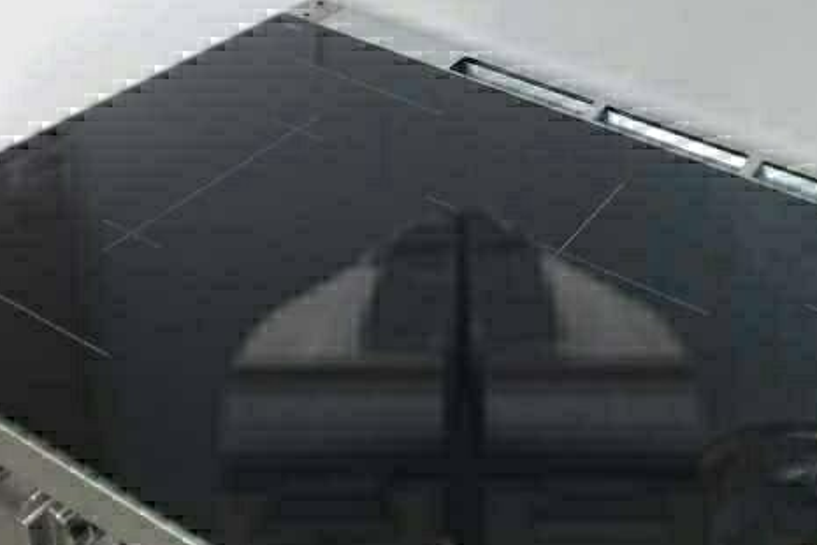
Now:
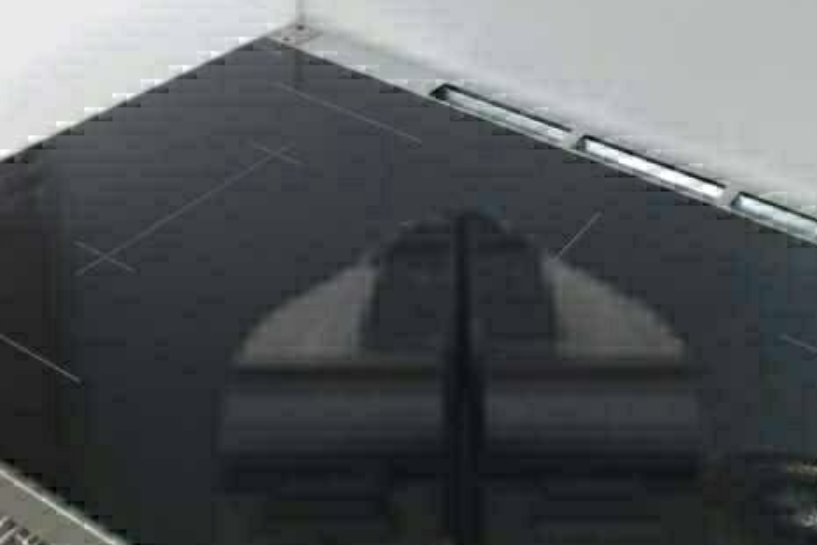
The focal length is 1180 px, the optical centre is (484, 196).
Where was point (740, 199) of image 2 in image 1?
[766, 170]
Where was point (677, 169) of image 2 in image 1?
[704, 141]
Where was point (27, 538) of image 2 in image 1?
[60, 511]
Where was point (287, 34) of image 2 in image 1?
[307, 9]
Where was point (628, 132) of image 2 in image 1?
[655, 104]
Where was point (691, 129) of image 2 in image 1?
[716, 99]
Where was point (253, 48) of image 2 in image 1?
[280, 20]
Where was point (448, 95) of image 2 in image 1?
[468, 68]
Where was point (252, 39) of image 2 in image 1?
[278, 12]
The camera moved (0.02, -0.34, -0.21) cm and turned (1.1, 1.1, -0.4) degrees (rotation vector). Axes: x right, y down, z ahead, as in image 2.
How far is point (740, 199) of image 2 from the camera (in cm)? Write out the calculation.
Match in image 1: (766, 170)
Lens distortion: small
Corrected for the turn = (766, 170) rotated by (-1.1, -1.1, 0.4) degrees = (742, 195)
Parallax in y = 195 - 199 = -4 px, too small to triangulate
Estimated depth: about 89.6 cm
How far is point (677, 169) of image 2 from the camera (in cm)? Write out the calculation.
Match in image 1: (704, 141)
Lens distortion: small
Corrected for the turn = (704, 141) rotated by (-1.1, -1.1, 0.4) degrees = (681, 165)
Parallax in x = 681 - 677 = 4 px, too small to triangulate
Estimated depth: about 91.3 cm
